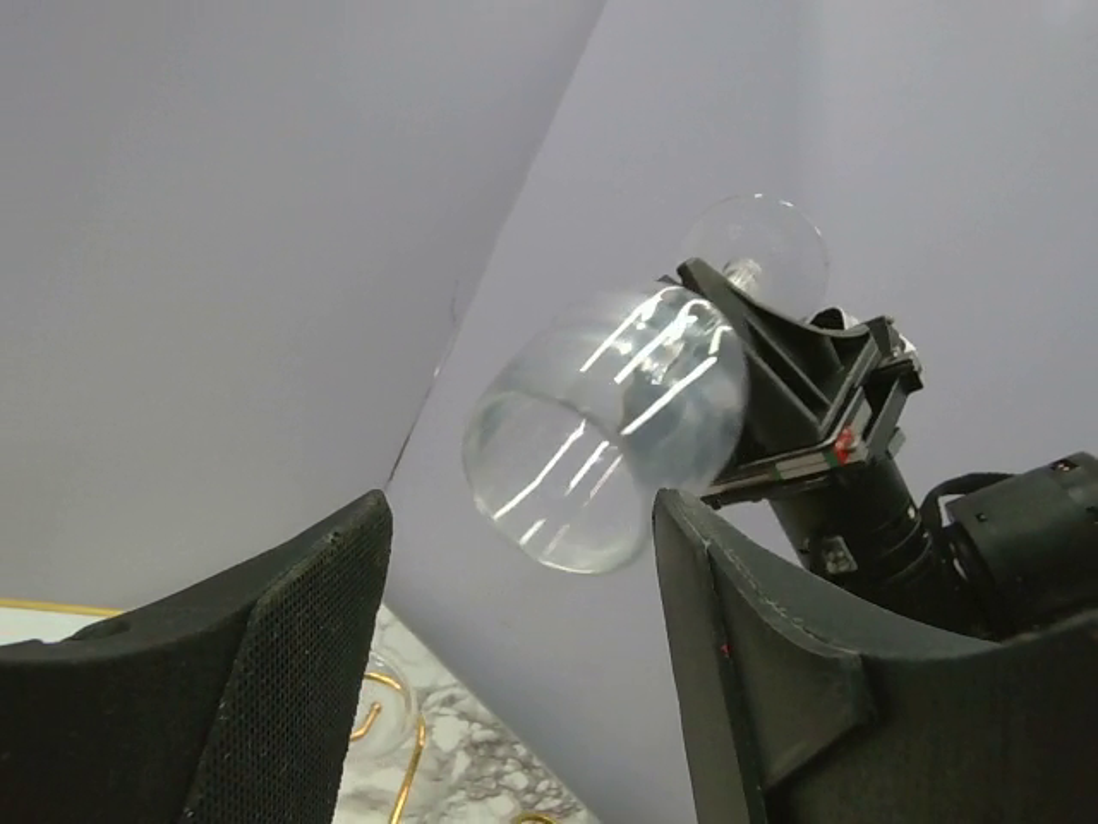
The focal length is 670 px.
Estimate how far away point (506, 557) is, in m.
0.882
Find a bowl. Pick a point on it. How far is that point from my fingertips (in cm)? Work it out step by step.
Where the fingertips would meet: pixel (522, 504), depth: about 14.9 cm
Bowl: pixel (609, 421), depth: about 18.8 cm
Ahead = object depth - fingertip depth = 18.8 - 14.9 = 3.9 cm
Right of the fingertips: about 2.2 cm
Down from the fingertips: about -1.8 cm
Straight-line distance = sqrt(ahead^2 + right^2 + down^2) = sqrt(3.9^2 + 2.2^2 + (-1.8)^2) = 4.8 cm
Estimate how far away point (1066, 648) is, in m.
0.037
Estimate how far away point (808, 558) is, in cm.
29.6
